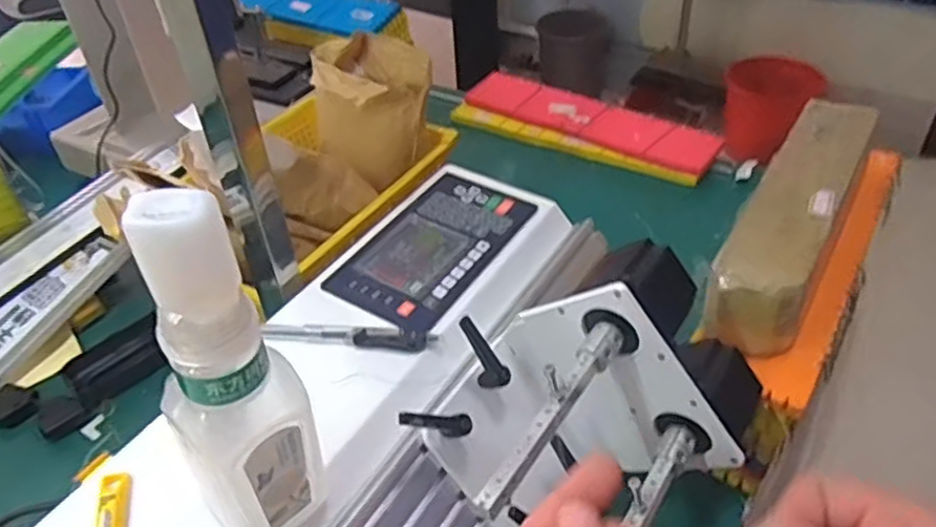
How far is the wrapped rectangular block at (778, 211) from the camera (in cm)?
55.8
